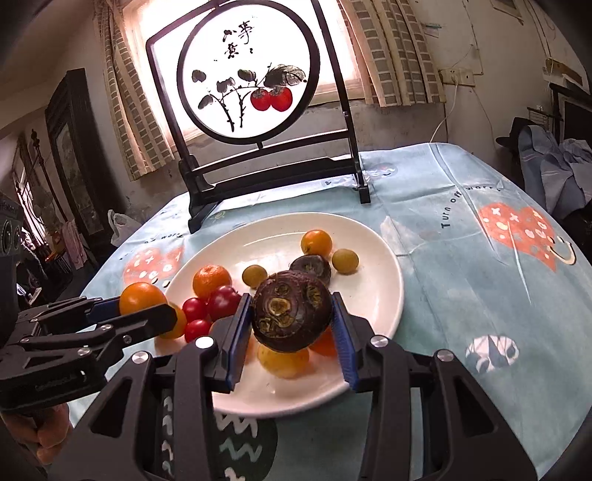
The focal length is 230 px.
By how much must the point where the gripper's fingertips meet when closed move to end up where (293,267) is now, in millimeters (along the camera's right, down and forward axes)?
(0, -10, 103)

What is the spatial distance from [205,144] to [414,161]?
0.999 m

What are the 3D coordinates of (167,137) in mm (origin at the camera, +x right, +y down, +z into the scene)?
(-677, -561, 1001)

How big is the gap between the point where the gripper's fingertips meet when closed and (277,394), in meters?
0.082

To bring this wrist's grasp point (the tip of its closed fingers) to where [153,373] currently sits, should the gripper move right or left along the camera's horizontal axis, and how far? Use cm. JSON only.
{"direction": "left", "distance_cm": 5.2}

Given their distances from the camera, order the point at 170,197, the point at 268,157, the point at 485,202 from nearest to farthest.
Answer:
the point at 485,202
the point at 268,157
the point at 170,197

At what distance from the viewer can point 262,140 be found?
39.3cm

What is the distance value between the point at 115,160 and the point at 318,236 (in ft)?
5.316

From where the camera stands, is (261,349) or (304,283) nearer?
(304,283)

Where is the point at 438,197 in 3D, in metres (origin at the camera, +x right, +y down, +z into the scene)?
(0.220, -0.066, 0.290)

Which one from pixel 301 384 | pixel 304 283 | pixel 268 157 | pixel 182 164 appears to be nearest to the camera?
pixel 304 283

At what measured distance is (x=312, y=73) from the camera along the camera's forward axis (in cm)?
28.8

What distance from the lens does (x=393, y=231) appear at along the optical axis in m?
0.267

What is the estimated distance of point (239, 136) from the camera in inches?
15.89

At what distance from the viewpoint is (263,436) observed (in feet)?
0.395

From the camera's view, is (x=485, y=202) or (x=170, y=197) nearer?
(x=485, y=202)

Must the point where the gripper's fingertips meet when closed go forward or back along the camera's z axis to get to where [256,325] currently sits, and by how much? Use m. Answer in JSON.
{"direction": "back", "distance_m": 0.022}

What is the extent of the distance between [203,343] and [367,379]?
0.200 ft

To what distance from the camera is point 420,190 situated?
1.063 feet

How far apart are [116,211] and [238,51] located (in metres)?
1.510

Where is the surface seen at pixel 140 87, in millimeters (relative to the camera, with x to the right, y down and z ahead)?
(-777, -785, 757)

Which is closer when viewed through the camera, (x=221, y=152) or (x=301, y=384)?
(x=301, y=384)

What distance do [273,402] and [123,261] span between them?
1.444ft

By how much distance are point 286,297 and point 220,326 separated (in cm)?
3.4

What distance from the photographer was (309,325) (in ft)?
0.327

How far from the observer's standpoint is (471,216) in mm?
233

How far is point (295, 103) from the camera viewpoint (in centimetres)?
33.3
